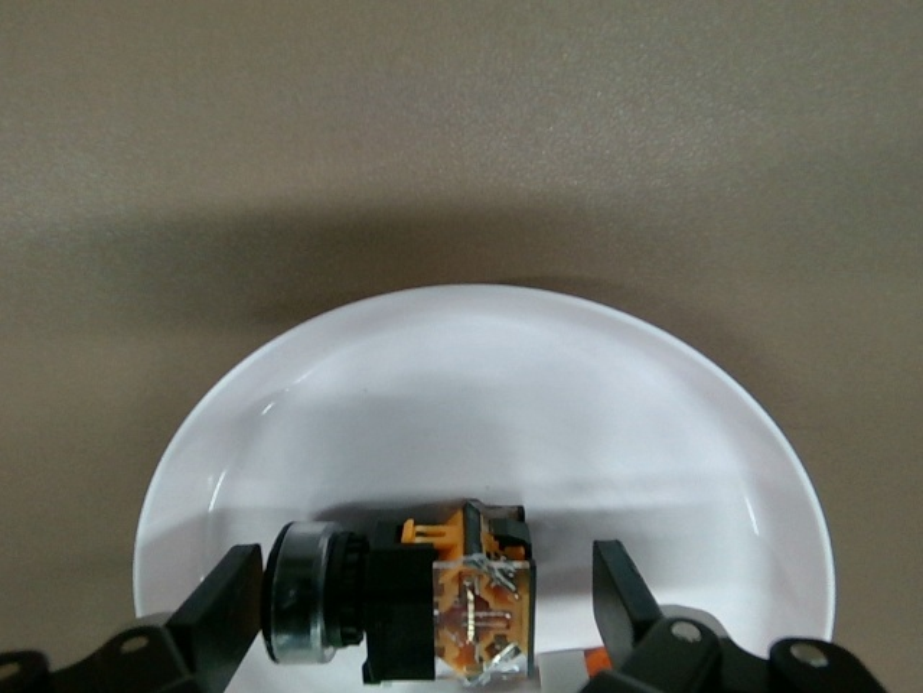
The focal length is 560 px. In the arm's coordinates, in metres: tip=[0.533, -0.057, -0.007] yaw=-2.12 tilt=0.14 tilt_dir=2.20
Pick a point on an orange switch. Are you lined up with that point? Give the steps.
Orange switch: pixel (411, 607)
Going straight down, the gripper lands at: (428, 552)
Gap right in the image ~ -0.001 m
Gap up in the image ~ 0.003 m
Image right, in the arm's axes = (cos(yaw), sin(yaw)) = (cos(-2.12), sin(-2.12)) = (-0.522, -0.853)
Image up, in the arm's axes = (-sin(yaw), cos(yaw)) = (0.853, -0.522)
Move = gap right * image right + gap up * image up = -0.001 * (-0.522, -0.853) + 0.003 * (0.853, -0.522) = (0.003, -0.001) m
New position = tip + move = (0.533, -0.057) + (0.003, -0.001) = (0.536, -0.058) m
Length of the move = sqrt(0.003**2 + (-0.001)**2) = 0.003 m
Lined up (within 0.02 m)? 0.003 < 0.02, so yes
